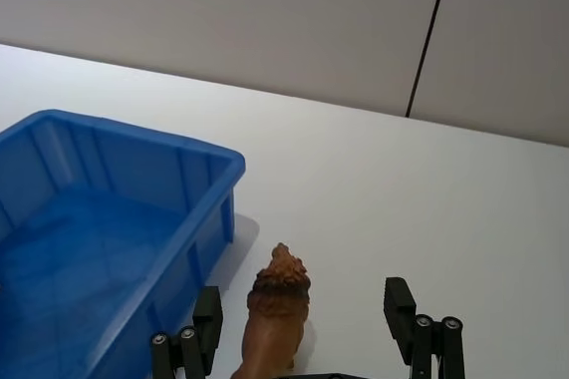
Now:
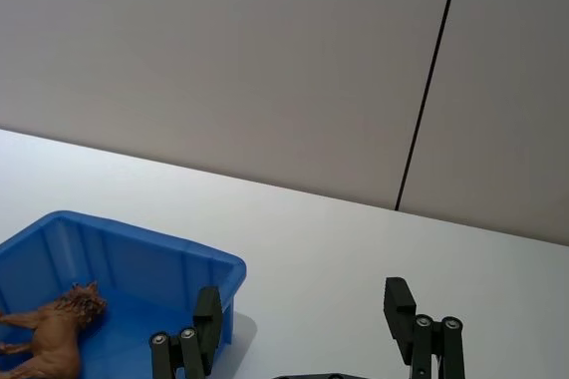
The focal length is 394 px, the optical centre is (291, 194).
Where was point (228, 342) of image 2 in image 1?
[229, 241]
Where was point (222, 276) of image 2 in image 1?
[220, 170]
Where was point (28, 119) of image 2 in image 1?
[12, 27]
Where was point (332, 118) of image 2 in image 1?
[338, 13]
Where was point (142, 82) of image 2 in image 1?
out of view
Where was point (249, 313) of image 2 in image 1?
[250, 213]
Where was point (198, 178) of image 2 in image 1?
[197, 86]
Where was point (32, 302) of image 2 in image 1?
[28, 203]
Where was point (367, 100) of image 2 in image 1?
out of view
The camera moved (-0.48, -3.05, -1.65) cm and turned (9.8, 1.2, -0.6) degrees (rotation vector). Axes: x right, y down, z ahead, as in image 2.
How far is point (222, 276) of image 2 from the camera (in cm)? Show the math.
Same point in image 1: (220, 170)
Lens distortion: small
Corrected for the turn = (220, 170) rotated by (-9.8, -1.2, 0.6) degrees = (211, 237)
Disparity in y = 237 - 276 = -39 px
Pixels from centre = 237 - 194 = 43 px
Depth = (focal length · move down - pixels from centre · move ahead) / disparity = (394 · (-3.05) - 43 · (-1.65)) / (-39) = (-1201.7 - (-70.95)) / (-39) = -1130.75 / (-39) = 29.0 cm
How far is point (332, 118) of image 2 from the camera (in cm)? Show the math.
Same point in image 1: (338, 13)
Lens distortion: small
Corrected for the turn = (338, 13) rotated by (-9.8, -1.2, 0.6) degrees = (329, 90)
Disparity in y = 90 - 118 = -28 px
Pixels from centre = 90 - 194 = -104 px
Depth = (focal length · move down - pixels from centre · move ahead) / disparity = (394 · (-3.05) - (-104) · (-1.65)) / (-28) = (-1201.7 - 171.6) / (-28) = -1373.3 / (-28) = 49.0 cm
